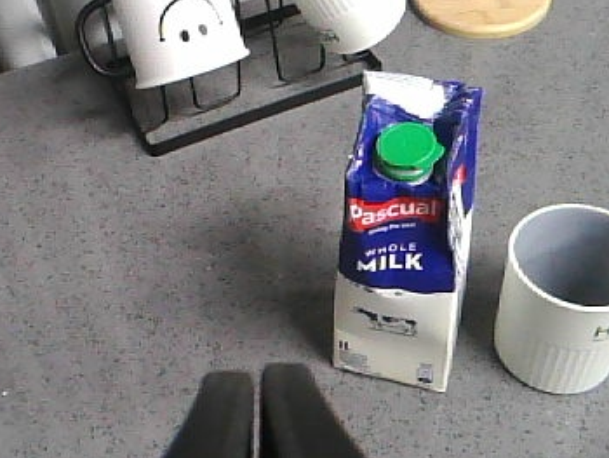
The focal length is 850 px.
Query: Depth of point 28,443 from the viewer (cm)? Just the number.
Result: 54.8
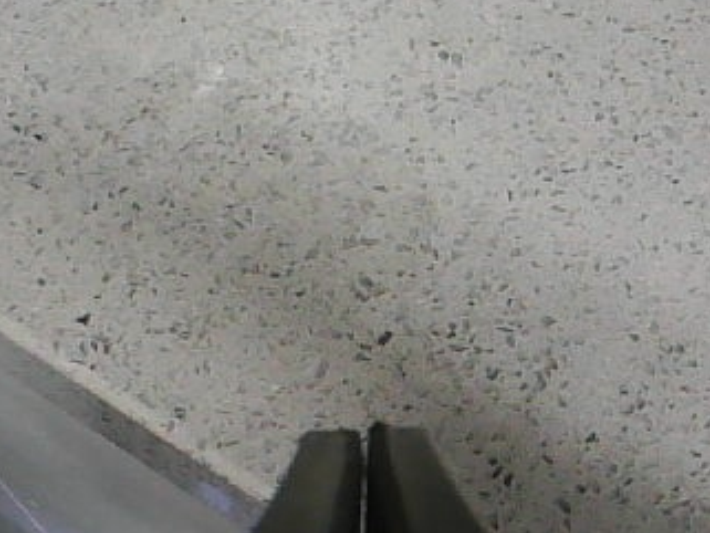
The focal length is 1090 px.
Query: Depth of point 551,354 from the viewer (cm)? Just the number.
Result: 23.4
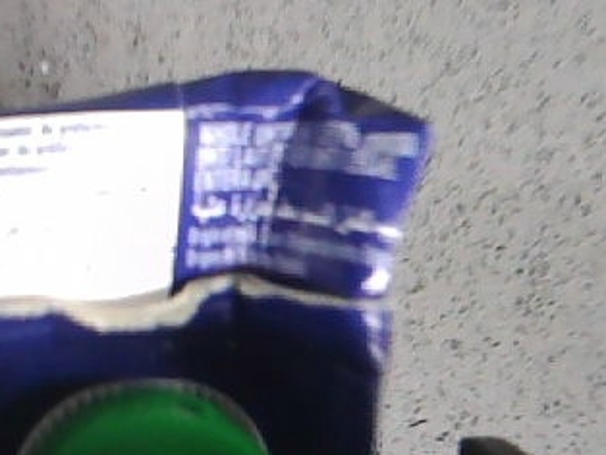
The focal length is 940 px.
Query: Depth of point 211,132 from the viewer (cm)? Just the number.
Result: 10.9
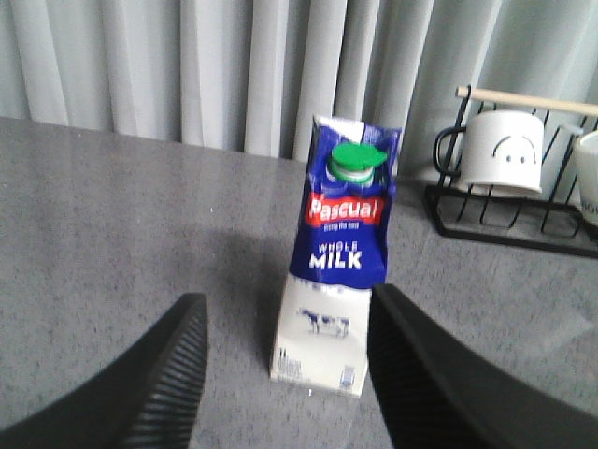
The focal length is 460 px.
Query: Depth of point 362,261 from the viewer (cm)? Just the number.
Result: 31.1
